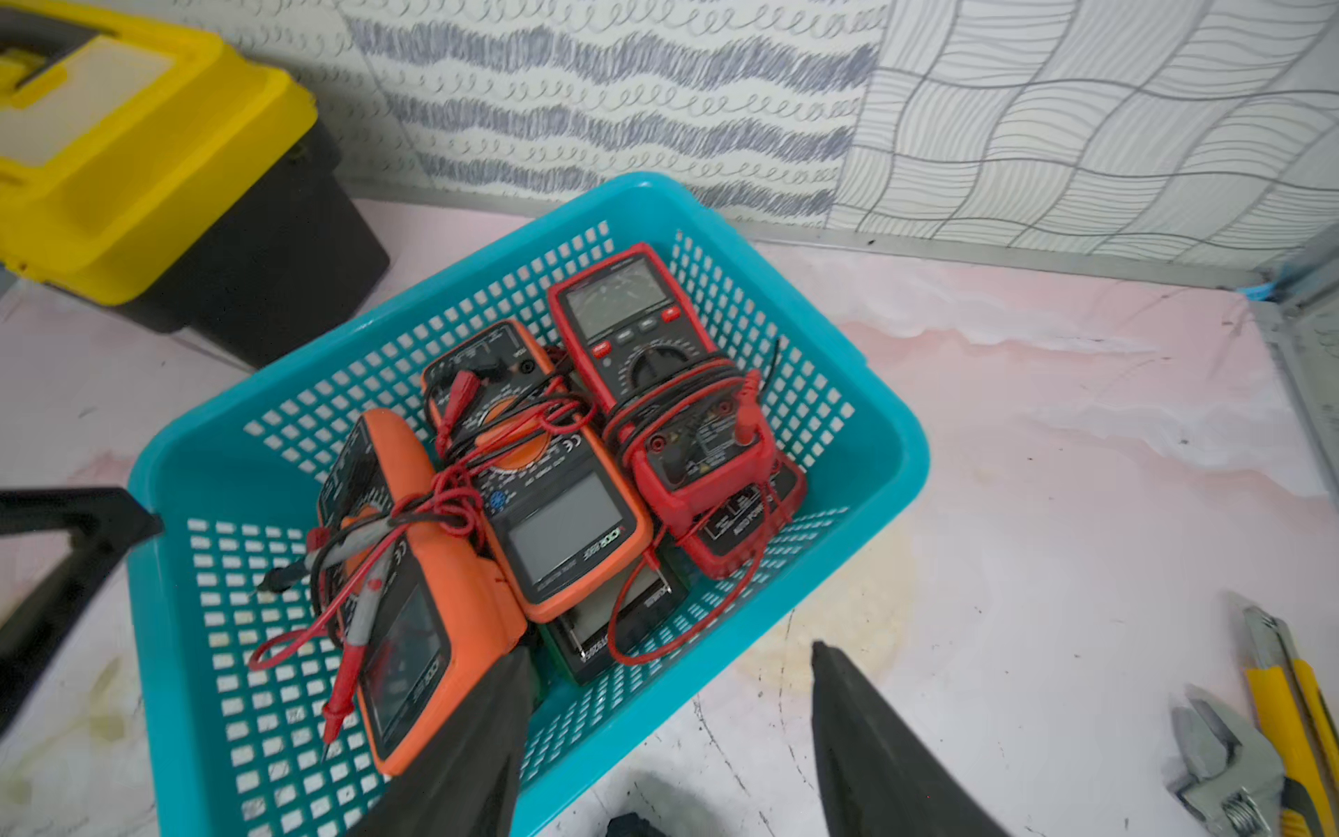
1. Is the red multimeter at x=644, y=350 narrow enough to fit between fingers that open to 120 millimeters?
A) No B) Yes
B
2. Is the orange-cased multimeter at x=569, y=521 located up or down from the red multimeter at x=644, y=350, as seen in the picture?
A) up B) down
B
3. Camera stays still; the basket at x=230, y=472 moves. Right or left to be horizontally centred?
A) left B) right
B
4. Pick the basket at x=230, y=472 as your reference: is the red multimeter at x=644, y=350 to the left or to the right in the frame?
A) left B) right
B
